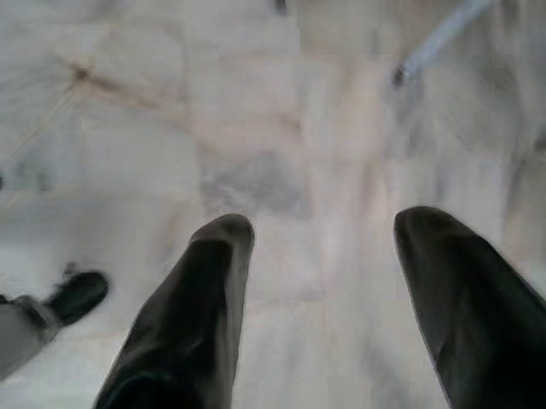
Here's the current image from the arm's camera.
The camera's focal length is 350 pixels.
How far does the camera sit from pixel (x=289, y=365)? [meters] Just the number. 0.742
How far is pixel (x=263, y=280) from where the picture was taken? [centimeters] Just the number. 74.3
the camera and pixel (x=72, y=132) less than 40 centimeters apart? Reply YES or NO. NO.
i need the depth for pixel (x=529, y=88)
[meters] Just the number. 0.979
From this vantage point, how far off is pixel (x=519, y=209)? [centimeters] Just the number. 91.8
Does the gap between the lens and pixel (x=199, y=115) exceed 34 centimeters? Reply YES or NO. YES.
